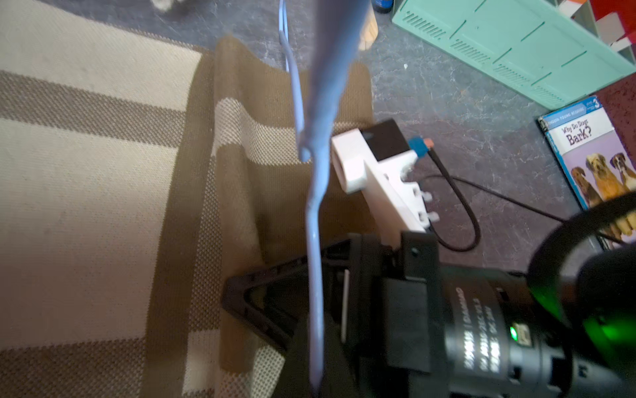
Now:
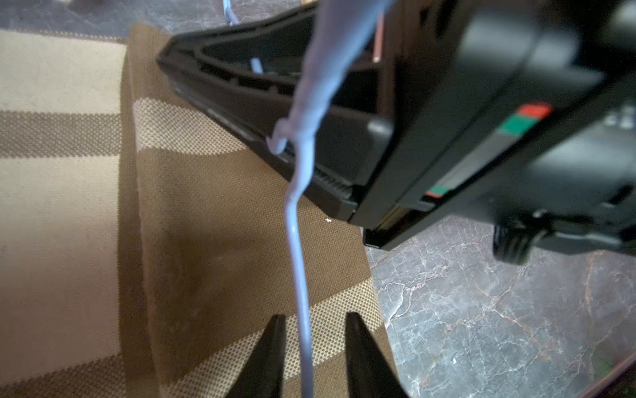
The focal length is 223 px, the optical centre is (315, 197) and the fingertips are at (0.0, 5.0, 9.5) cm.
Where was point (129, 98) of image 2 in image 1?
[211, 99]
